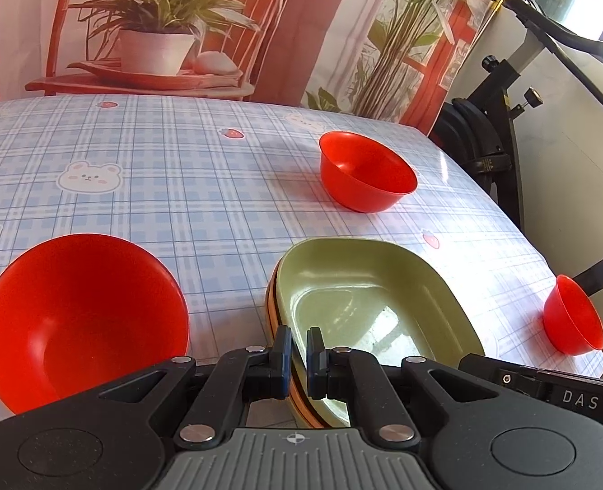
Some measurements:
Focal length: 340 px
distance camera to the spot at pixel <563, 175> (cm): 85
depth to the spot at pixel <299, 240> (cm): 31
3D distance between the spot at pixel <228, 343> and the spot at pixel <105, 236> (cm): 11
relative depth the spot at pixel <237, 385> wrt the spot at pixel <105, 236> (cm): -10
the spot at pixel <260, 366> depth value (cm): 10
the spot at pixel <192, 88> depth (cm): 59
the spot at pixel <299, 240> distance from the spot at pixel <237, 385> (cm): 24
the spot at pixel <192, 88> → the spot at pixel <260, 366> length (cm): 63
